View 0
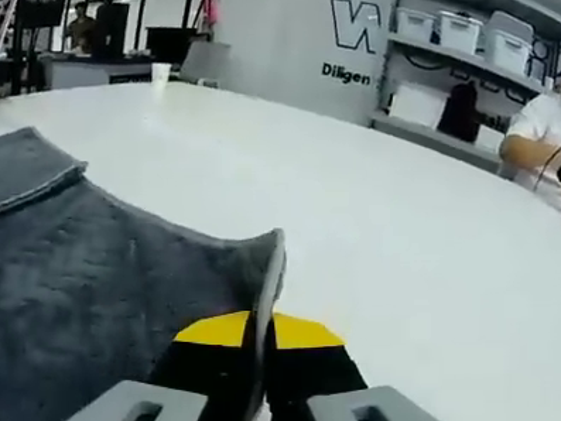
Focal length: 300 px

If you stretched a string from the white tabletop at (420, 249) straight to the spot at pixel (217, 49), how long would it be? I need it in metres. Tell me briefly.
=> approx 2.53 m
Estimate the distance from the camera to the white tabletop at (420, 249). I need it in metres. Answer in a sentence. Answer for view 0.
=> The depth is 0.29 m.
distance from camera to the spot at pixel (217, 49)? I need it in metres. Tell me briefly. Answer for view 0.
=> Looks like 2.27 m.
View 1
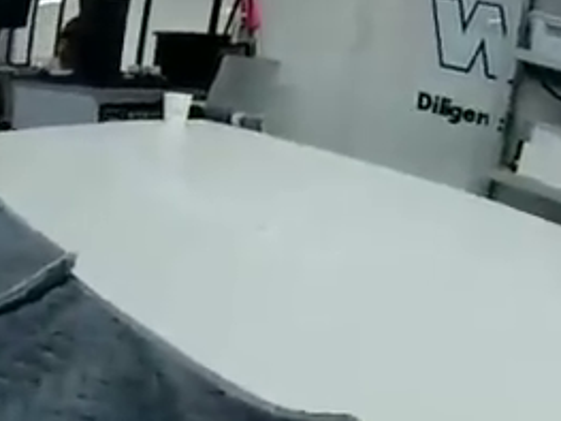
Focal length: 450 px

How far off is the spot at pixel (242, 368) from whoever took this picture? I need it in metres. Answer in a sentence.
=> It's 0.26 m away.
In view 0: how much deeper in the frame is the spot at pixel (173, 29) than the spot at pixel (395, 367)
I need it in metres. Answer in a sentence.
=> Depth difference is 2.46 m.
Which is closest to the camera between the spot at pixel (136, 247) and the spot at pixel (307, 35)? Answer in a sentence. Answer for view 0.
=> The spot at pixel (136, 247) is the nearer one.
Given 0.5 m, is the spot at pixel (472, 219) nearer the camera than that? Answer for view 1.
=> No
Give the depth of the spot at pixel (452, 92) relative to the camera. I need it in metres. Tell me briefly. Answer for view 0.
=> Somewhere near 1.84 m.
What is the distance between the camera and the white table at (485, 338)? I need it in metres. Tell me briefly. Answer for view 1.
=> 0.33 m.
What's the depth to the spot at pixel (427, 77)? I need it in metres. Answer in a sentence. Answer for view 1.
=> That's 2.52 m.
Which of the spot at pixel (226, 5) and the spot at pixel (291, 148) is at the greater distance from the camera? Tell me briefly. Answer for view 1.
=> Looks like the spot at pixel (226, 5).
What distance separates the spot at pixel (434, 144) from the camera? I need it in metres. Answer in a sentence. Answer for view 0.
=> Its depth is about 2.13 m.
